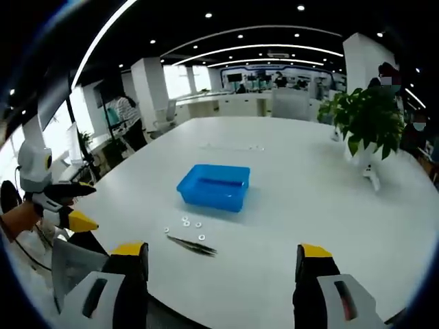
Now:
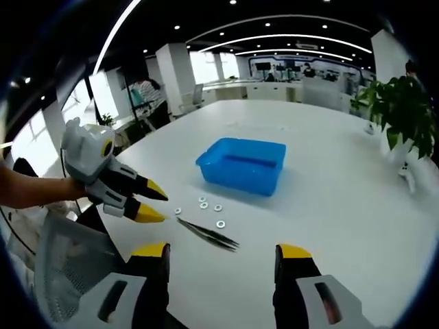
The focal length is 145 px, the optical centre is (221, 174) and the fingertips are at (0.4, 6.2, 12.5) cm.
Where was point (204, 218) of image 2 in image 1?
[188, 234]
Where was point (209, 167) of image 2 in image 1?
[188, 192]
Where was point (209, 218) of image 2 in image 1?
[192, 233]
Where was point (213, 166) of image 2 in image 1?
[191, 191]
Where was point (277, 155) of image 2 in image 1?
[243, 177]
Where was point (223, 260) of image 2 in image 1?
[206, 265]
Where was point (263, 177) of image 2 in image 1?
[232, 197]
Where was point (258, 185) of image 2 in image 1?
[229, 203]
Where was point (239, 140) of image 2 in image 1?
[211, 166]
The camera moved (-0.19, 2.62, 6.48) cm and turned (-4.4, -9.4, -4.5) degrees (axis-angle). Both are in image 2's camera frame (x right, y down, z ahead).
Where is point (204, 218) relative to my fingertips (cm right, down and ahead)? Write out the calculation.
Same point in image 1: (188, 234)
Lens distortion: small
Corrected for the turn = (188, 234) rotated by (4.4, 9.4, 4.5) degrees = (209, 218)
Disparity in x = 209 - 204 = 5 px, too small to triangulate
Estimated depth ~ 24.3 cm
Right of the camera ~ -2.9 cm
Down from the camera ~ 7.8 cm
Offset = (right, down, depth) - fingertips = (-2.9, 7.8, 24.3) - (0.4, 6.2, 12.5) = (-3.3, 1.6, 11.8) cm
Between the fingers? no
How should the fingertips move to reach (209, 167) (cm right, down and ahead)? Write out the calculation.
Same point in image 1: (188, 192)
Lens distortion: small
Corrected for the turn = (188, 192) rotated by (4.4, 9.4, 4.5) degrees = (212, 179)
Disparity in y = 179 - 167 = 12 px
Pixels from centre = 179 - 174 = 5 px
Depth = (focal length * move down - pixels from centre * move ahead) / disparity = (145 * 2.62 - 5 * 6.48) / 12 = (379.9 - 32.4) / 12 = 347.5 / 12 = 29.0 cm
Right of the camera = (x - centre x) * depth / focal length = (209 - 221) * 29.0 / 145 = -2.4 cm
Down from the camera = (y - centre y) * depth / focal length = (167 - 174) * 29.0 / 145 = -1.4 cm
Offset = (right, down, depth) - fingertips = (-2.4, -1.4, 29.0) - (0.4, 6.2, 12.5) = (-2.8, -7.6, 16.5) cm
Between the fingers? no
